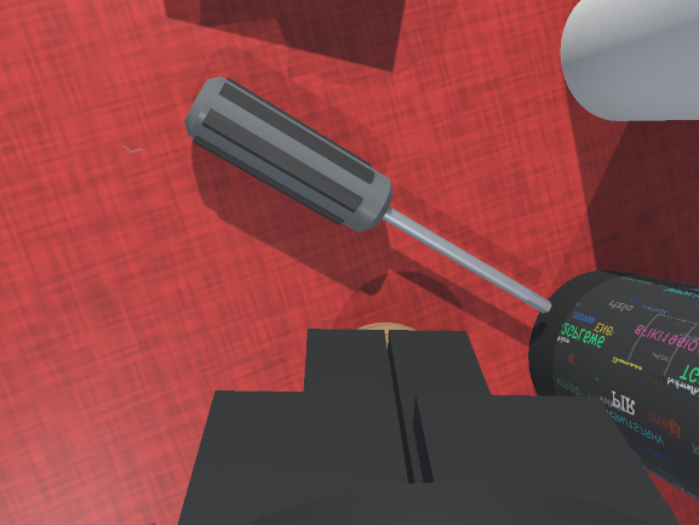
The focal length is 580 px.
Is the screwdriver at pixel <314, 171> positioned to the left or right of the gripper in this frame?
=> left
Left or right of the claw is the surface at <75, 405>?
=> left
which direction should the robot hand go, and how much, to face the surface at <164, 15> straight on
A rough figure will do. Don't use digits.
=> left by six centimetres, then up by five centimetres
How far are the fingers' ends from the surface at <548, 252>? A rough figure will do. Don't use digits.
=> fifteen centimetres
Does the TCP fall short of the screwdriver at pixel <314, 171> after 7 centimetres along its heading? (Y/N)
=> Y
